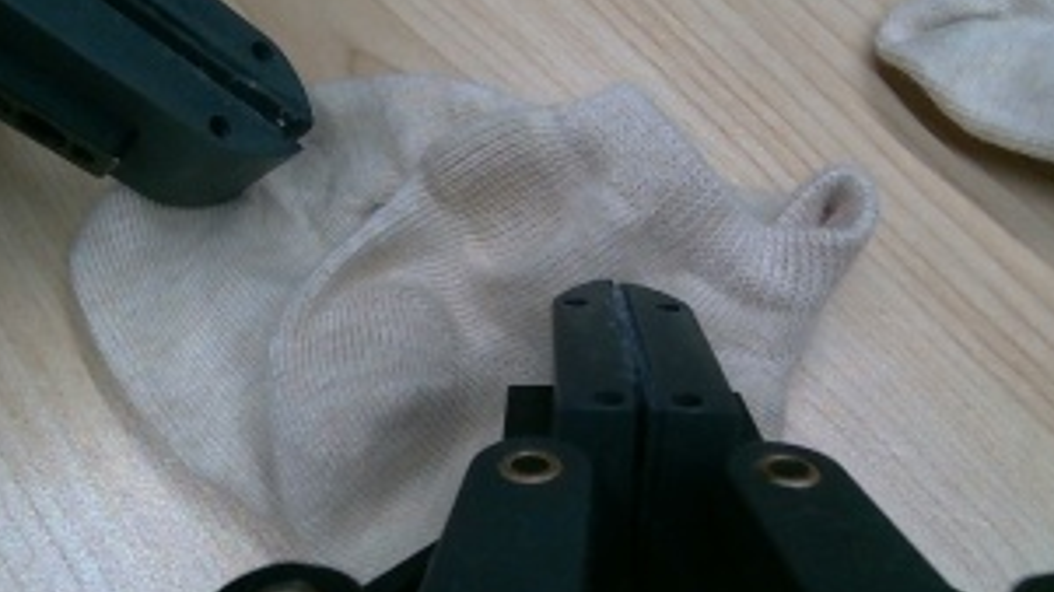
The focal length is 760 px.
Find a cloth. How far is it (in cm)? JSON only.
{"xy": [320, 313], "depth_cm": 9.9}
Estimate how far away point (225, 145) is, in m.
0.10
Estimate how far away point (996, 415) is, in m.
0.12
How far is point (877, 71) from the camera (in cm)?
15.1
